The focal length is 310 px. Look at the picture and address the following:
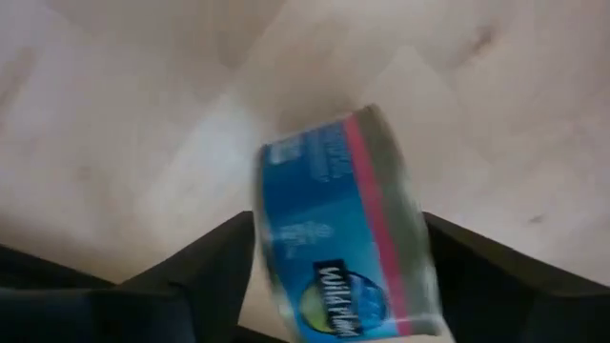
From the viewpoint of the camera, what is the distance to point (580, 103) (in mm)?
150

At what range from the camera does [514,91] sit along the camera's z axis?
0.468ft

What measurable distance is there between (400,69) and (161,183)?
0.415 feet

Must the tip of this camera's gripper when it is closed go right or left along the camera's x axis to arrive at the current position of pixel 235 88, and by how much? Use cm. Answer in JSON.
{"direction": "left", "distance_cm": 4.1}

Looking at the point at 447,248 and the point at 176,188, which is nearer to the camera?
the point at 447,248

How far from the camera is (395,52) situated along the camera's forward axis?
127 millimetres

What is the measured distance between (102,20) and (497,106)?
172 mm

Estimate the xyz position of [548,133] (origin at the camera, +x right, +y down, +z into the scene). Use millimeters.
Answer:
(125, -21, 157)

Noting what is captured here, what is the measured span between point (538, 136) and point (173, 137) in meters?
0.183

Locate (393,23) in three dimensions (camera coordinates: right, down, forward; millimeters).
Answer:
(34, -60, 121)

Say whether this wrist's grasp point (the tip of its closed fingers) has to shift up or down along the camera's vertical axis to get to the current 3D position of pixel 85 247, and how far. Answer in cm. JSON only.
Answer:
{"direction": "down", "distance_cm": 2.4}

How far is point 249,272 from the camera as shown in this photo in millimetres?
96

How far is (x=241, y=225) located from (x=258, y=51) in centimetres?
7.2

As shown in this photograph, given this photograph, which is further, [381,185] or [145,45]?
[145,45]

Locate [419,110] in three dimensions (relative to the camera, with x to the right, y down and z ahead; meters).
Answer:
(0.053, -0.030, 0.143)

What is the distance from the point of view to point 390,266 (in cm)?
7.6

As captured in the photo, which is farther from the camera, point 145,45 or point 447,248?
point 145,45

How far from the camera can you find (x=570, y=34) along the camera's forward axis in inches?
5.14

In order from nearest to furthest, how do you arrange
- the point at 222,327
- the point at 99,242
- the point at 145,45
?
the point at 222,327 → the point at 145,45 → the point at 99,242

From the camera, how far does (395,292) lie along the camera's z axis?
7.7 centimetres

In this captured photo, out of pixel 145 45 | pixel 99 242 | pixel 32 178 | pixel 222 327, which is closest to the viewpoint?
pixel 222 327

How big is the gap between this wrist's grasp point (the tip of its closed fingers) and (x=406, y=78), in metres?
0.073

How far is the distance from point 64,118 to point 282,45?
0.100 m

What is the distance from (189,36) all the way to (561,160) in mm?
199

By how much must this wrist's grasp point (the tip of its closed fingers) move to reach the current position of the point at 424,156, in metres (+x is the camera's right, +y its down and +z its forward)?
(0.050, -0.028, 0.049)

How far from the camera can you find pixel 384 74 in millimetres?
132

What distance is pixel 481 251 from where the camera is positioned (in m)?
0.077
